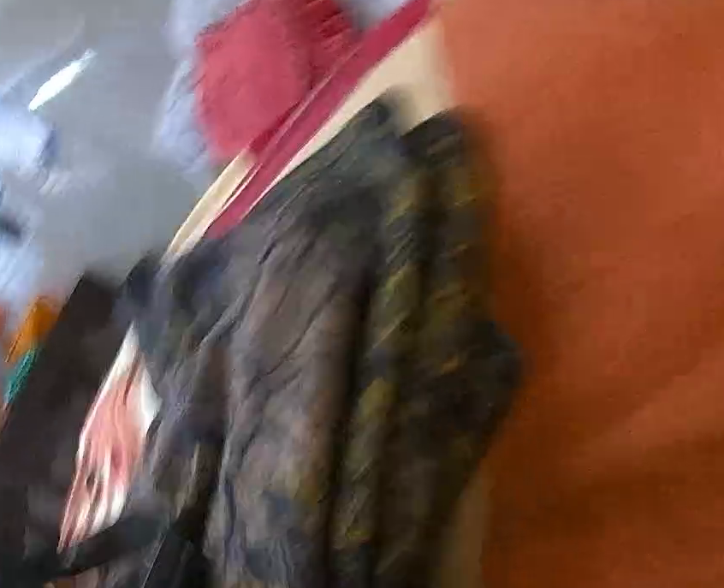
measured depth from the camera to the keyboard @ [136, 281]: not in this picture
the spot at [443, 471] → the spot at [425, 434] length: 0.9 centimeters
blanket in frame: 1
